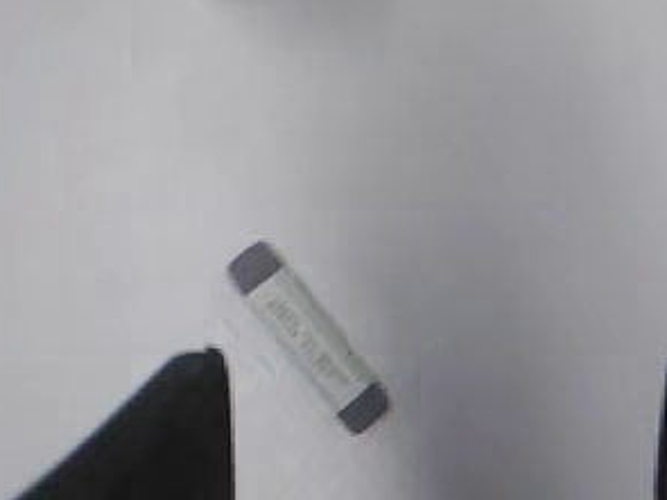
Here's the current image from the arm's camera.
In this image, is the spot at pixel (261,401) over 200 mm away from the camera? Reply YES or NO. YES
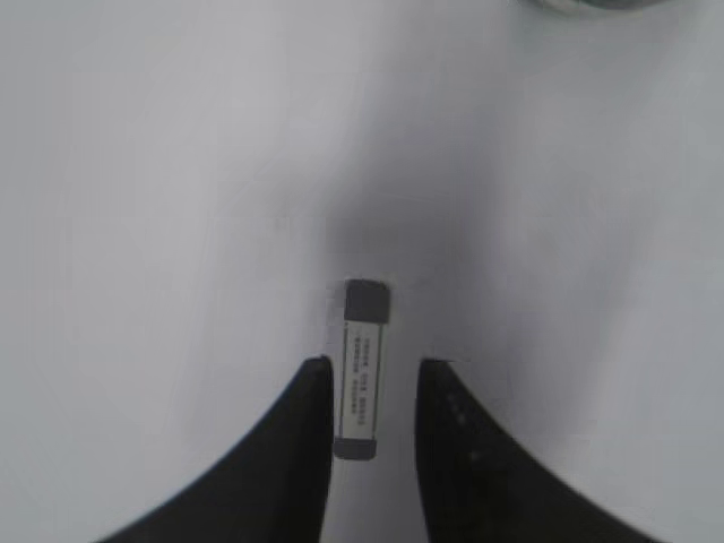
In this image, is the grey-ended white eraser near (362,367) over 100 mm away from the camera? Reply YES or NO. YES
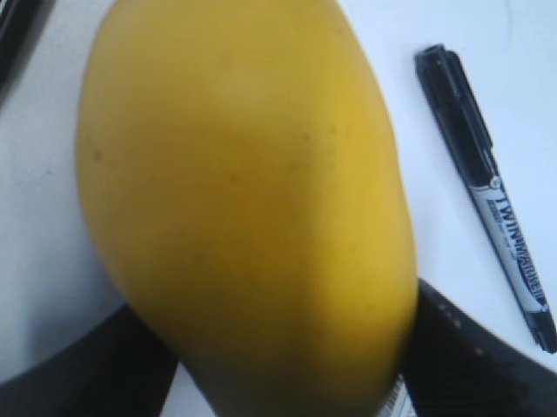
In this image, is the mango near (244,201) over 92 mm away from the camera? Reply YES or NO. NO
